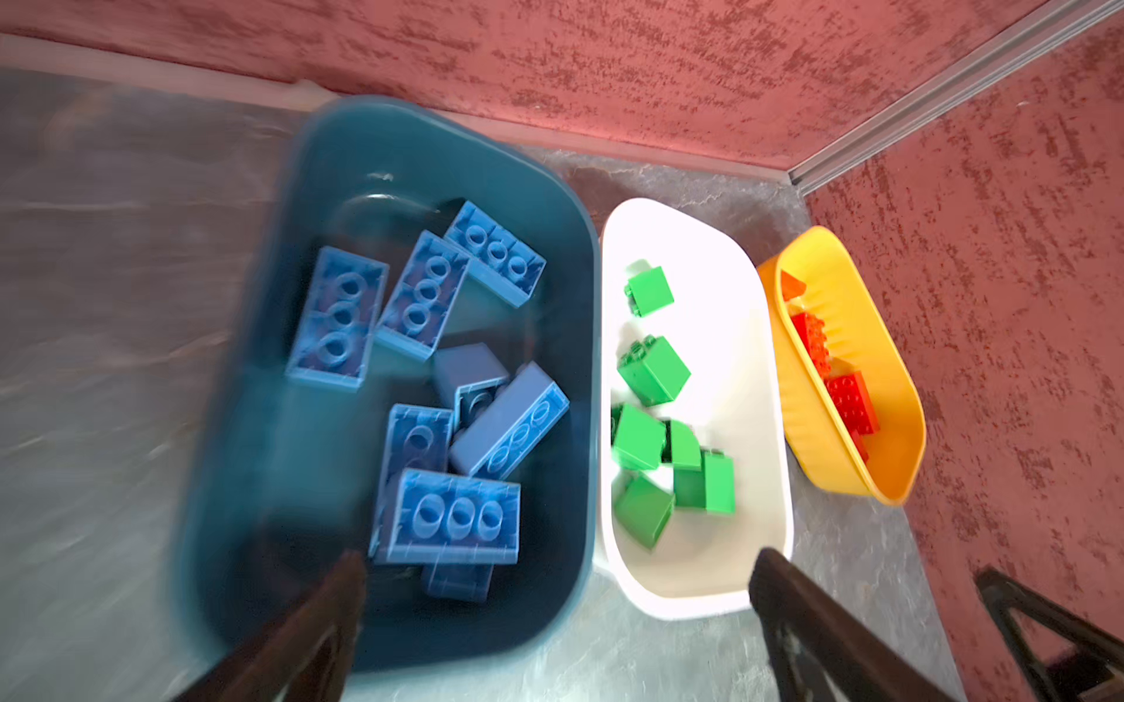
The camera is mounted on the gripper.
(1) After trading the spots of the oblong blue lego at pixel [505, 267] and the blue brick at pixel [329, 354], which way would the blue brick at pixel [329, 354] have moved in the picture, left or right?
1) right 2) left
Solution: 1
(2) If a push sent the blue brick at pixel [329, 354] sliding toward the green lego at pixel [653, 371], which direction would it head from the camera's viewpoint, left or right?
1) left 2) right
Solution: 2
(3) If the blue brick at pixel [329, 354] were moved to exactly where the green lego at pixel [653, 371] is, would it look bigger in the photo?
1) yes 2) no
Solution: 2
